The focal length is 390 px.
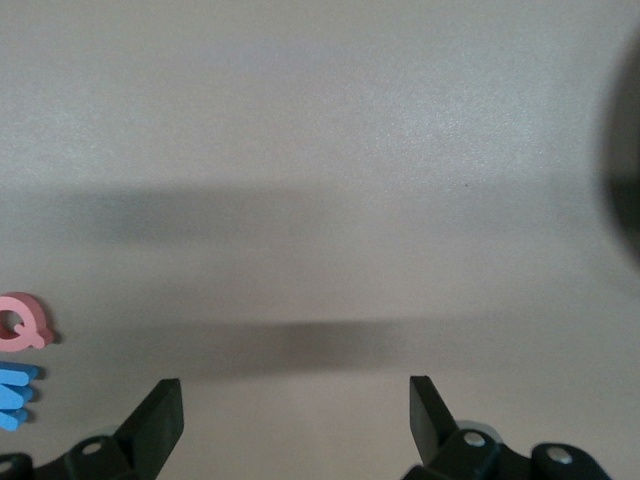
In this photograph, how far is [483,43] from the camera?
0.199m

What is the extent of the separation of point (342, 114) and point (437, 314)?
12.5cm

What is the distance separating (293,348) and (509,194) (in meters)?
0.150

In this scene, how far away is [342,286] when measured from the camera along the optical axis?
0.220 m

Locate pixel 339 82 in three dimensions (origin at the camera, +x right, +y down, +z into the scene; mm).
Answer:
(9, -83, 201)

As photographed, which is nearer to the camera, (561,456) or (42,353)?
(561,456)

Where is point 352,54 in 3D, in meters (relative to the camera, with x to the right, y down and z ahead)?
(0.016, -0.097, 0.199)

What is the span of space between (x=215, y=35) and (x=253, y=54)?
21 millimetres

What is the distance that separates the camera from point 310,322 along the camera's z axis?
0.734ft

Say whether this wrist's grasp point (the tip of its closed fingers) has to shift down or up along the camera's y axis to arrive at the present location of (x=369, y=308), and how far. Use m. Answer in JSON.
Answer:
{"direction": "up", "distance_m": 0.021}

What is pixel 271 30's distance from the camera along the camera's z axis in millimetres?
196

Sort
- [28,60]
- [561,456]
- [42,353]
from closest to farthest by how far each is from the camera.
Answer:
[561,456], [28,60], [42,353]

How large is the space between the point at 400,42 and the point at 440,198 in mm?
84

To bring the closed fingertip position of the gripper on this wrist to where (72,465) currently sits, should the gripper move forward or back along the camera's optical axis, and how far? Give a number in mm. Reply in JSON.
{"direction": "back", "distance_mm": 67}

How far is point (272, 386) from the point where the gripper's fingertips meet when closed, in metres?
0.074

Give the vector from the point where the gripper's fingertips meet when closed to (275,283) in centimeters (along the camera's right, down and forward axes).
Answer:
(-1.6, -3.6, 5.5)

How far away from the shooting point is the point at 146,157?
0.671ft

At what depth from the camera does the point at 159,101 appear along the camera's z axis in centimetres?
20.0

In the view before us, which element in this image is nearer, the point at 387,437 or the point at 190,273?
the point at 190,273

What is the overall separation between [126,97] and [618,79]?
0.259 meters

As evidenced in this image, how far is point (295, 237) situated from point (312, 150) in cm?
4.8

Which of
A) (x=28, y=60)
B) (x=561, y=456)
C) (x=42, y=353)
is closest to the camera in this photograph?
(x=561, y=456)

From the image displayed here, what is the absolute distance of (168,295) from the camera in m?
0.218

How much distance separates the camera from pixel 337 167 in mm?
209

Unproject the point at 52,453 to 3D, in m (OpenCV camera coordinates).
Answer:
(-0.165, 0.130, 0.235)

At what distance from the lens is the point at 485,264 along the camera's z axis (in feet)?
0.723
